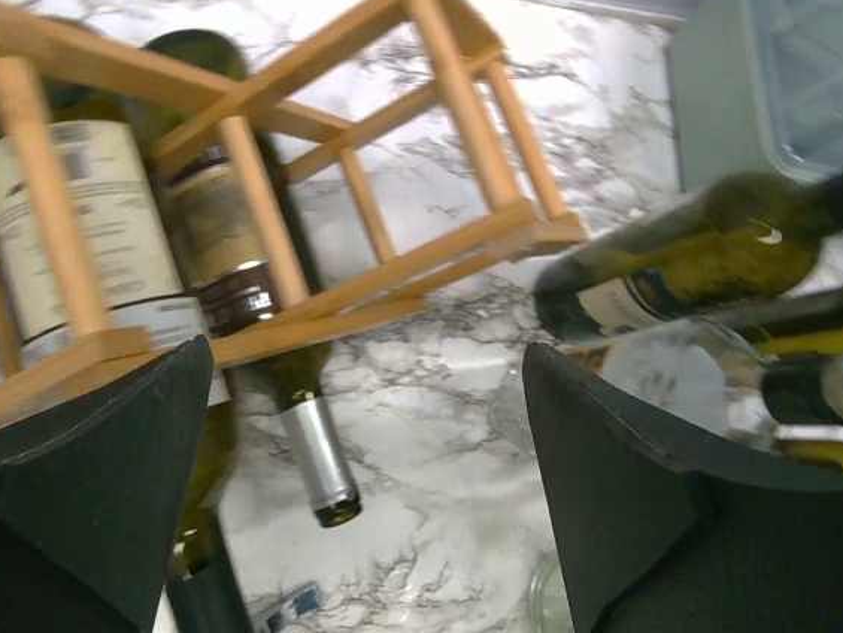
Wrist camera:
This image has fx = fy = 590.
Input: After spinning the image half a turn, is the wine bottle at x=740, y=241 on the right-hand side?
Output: No.
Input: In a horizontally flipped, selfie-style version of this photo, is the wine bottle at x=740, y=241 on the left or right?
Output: Left.
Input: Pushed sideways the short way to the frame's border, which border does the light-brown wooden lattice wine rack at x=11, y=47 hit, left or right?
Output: Left.
